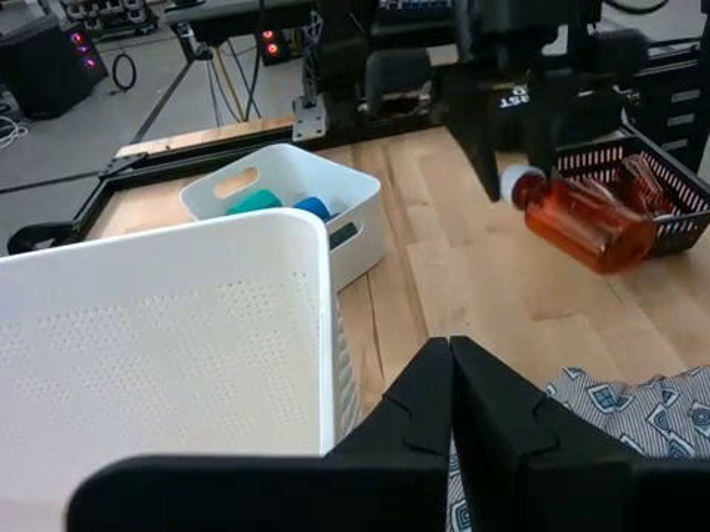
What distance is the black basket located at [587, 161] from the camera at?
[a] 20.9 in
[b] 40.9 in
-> a
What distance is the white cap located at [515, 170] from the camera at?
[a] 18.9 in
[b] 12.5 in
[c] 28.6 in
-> b
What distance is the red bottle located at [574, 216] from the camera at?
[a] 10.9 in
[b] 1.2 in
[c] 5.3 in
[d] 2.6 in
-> a
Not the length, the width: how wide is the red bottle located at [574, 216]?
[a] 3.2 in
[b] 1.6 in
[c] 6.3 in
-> b
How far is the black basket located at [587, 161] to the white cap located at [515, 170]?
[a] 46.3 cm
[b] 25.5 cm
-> b
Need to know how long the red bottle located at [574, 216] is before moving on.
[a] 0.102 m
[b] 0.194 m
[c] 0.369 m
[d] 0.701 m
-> a
